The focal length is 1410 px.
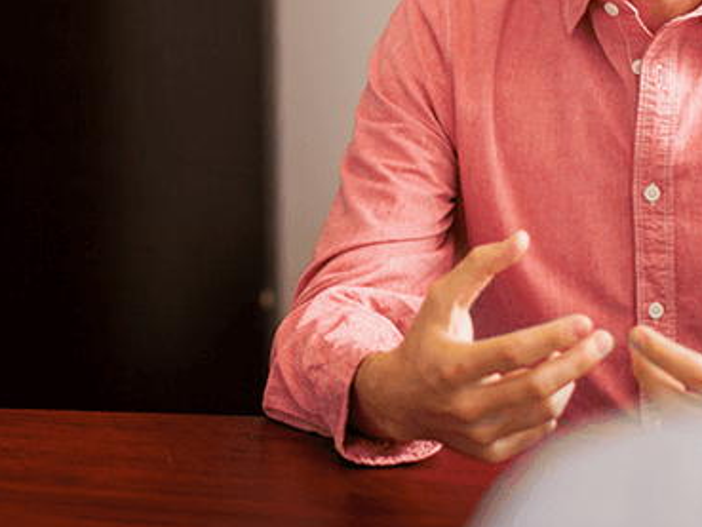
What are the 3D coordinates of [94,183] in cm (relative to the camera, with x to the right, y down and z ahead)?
(-42, -13, 228)

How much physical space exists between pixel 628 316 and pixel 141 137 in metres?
0.97

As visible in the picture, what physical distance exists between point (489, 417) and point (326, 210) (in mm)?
1644

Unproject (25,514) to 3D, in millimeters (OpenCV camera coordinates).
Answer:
(-232, 179, 1002)

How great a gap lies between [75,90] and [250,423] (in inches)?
46.5

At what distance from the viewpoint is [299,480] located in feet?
3.49

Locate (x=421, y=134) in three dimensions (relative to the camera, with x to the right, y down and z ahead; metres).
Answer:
(0.08, -0.14, 1.58)

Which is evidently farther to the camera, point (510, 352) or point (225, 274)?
point (225, 274)

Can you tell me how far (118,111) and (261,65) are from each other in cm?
26

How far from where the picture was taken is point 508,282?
62.3 inches

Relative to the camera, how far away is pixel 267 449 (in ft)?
3.69

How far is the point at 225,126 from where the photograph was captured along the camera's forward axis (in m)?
2.21

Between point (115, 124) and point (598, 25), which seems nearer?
point (598, 25)

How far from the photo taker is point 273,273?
2.31 m

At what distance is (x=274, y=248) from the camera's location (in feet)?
7.72

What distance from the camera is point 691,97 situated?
1.53 m

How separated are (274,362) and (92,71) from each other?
3.61ft

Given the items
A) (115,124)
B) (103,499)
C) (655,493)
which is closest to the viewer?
(655,493)

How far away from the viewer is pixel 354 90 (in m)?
2.66

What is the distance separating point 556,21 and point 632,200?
220mm

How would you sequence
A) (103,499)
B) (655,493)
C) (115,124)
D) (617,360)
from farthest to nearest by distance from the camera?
(115,124), (617,360), (103,499), (655,493)

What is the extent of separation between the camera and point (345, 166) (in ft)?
5.10

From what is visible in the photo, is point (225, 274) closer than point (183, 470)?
No
